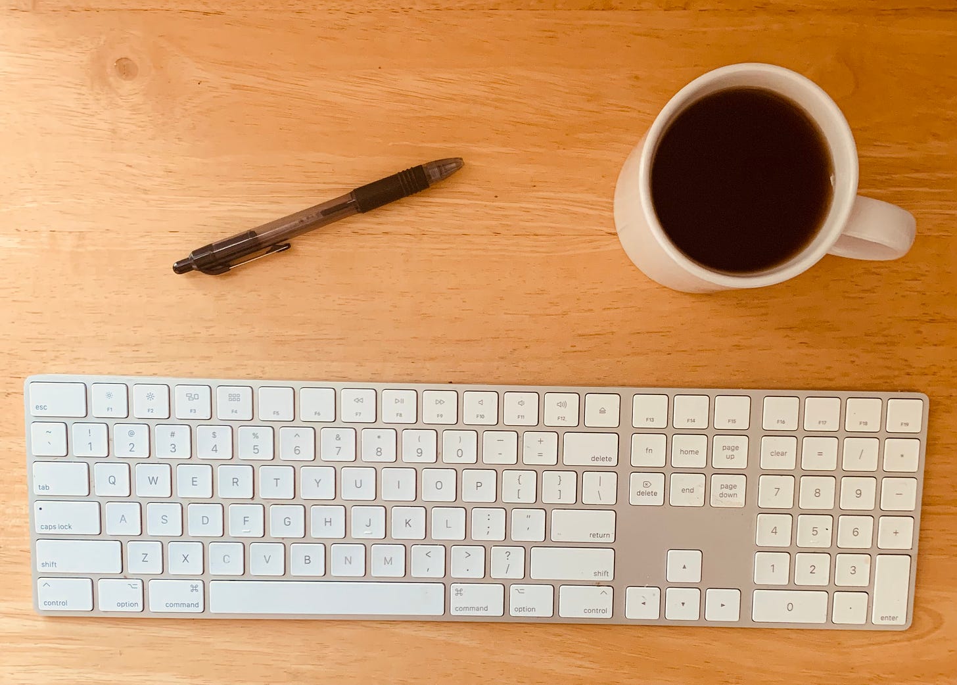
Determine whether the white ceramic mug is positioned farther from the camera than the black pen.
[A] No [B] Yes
[A] No
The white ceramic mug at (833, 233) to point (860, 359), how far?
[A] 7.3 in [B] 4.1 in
[B] 4.1 in
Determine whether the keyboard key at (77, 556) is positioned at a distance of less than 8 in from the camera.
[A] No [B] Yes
[A] No
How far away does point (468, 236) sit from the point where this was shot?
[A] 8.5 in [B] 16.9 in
[B] 16.9 in
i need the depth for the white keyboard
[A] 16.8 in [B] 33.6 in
[A] 16.8 in
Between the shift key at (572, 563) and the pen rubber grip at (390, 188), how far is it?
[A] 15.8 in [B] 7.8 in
[B] 7.8 in
